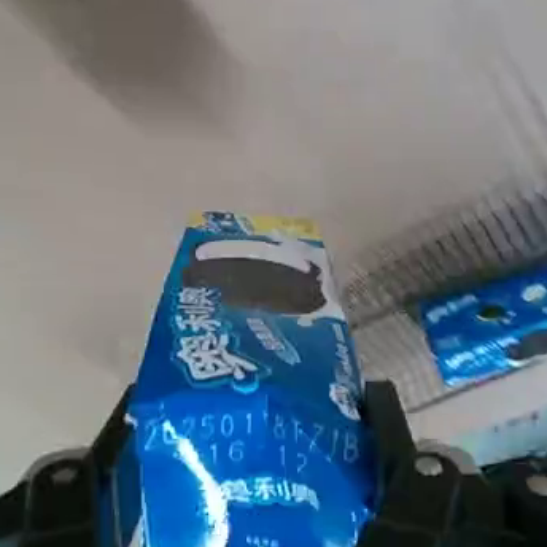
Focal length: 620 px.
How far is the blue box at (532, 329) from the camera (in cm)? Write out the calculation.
Actual size: about 7.7 cm
Opposite edges: (516, 275), (542, 359)
Apparent size = sqrt((542 - 516)^2 + (359 - 275)^2) = 88 px
Depth = focal length * actual size / apparent size = 620 * 7.7 / 88 = 54.2 cm
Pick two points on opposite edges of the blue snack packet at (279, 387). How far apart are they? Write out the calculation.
Actual size: about 4.9 cm
Opposite edges: (133, 390), (359, 386)
Apparent size = sqrt((359 - 133)^2 + (390 - 386)^2) = 226 px
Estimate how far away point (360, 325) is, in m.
0.59
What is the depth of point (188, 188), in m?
0.45
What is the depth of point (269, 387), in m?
0.13
